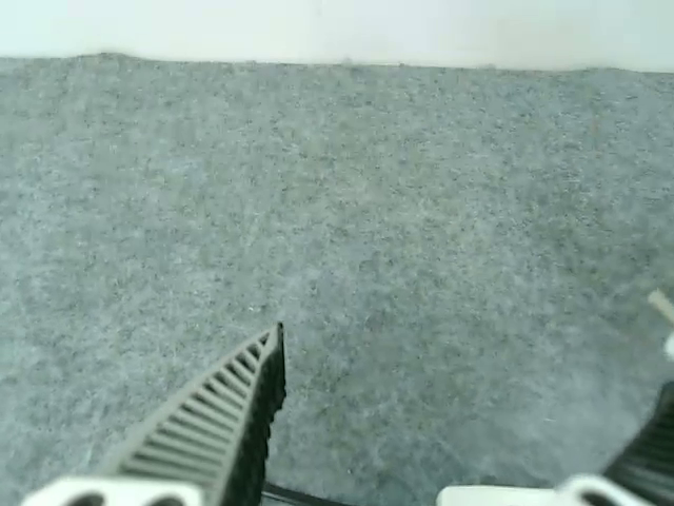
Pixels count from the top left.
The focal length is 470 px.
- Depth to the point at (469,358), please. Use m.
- The camera is 0.25 m from the point at (469,358).
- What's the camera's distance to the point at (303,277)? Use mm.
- Estimated at 272 mm.
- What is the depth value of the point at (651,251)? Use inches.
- The point at (651,251) sits about 12 in away.
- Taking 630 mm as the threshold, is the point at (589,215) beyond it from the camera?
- no
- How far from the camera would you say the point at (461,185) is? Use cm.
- Approximately 33 cm.
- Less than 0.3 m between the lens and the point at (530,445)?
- yes
